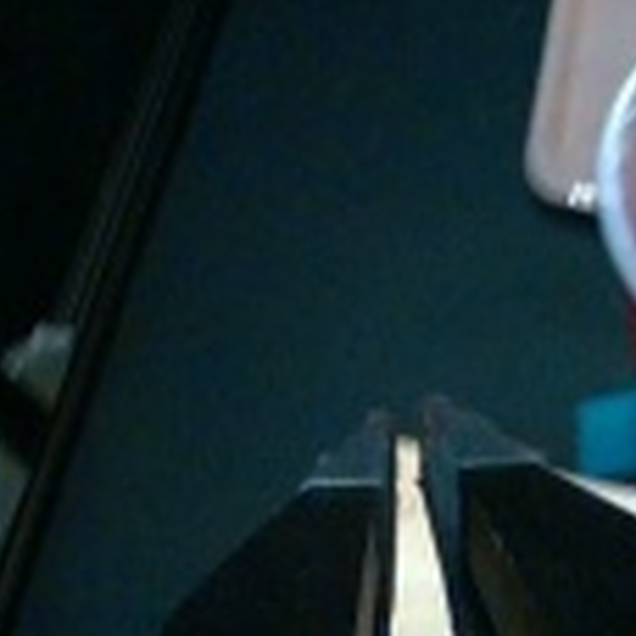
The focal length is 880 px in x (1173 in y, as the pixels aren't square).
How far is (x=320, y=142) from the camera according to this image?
416 mm

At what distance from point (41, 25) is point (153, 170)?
0.072 metres

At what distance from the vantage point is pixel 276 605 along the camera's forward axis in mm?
87

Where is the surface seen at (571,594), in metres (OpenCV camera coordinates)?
(0.025, 0.020, 0.083)

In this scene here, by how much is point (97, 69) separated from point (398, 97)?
0.147 meters

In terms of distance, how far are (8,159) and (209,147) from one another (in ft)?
0.306

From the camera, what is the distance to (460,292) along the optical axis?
14.20 inches

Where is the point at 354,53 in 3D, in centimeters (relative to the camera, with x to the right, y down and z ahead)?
(1.9, -9.8, 43.1)

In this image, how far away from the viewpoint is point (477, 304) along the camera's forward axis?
356 mm

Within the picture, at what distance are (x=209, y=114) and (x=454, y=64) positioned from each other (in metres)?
0.126

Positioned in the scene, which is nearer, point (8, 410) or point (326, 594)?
point (326, 594)

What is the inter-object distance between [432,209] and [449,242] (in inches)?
0.63

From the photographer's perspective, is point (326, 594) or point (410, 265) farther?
point (410, 265)

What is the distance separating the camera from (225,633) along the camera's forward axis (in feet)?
0.272

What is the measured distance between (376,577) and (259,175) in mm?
329

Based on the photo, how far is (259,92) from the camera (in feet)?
1.445

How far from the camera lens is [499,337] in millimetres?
347

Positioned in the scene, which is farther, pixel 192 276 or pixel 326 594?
pixel 192 276

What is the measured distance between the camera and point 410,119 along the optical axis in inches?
15.90

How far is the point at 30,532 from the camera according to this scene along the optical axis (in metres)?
0.384

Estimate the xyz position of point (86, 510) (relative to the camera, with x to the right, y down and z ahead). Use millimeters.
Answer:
(-97, 61, 380)
